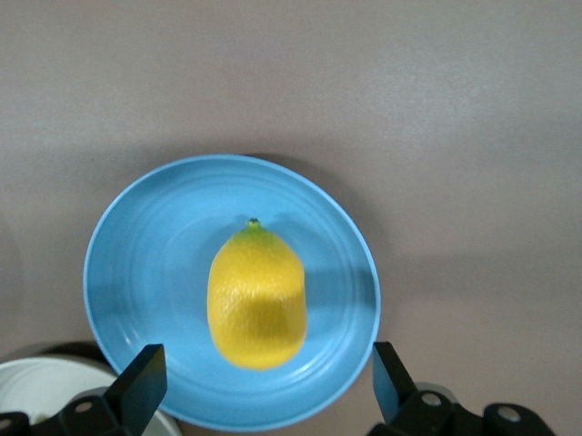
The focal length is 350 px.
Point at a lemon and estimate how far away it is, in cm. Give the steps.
Pixel: (257, 311)
Edge pixels: (257, 220), (257, 369)
Apparent size = 369 - 220 = 149 px
Real size: about 8.8 cm
Depth = focal length * real size / apparent size = 350 * 8.8 / 149 = 20.7 cm
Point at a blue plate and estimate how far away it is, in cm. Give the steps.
Pixel: (158, 236)
Edge pixels: (118, 197), (347, 386)
Apparent size = sqrt((347 - 118)^2 + (386 - 197)^2) = 297 px
Real size: about 19.6 cm
Depth = focal length * real size / apparent size = 350 * 19.6 / 297 = 23.1 cm
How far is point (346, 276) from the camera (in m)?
0.237
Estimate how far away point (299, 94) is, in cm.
22.4
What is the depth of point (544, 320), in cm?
24.6
